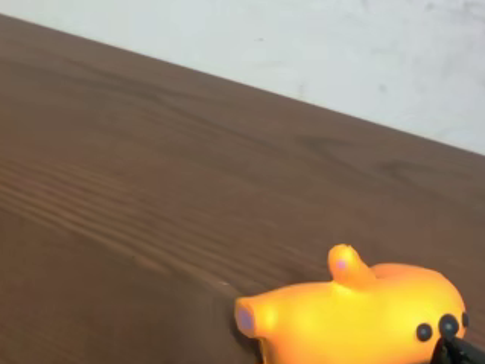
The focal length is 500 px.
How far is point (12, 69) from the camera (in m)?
0.562
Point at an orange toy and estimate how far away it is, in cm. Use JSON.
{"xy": [348, 328], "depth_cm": 24.5}
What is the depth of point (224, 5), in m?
0.585
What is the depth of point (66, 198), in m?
0.390
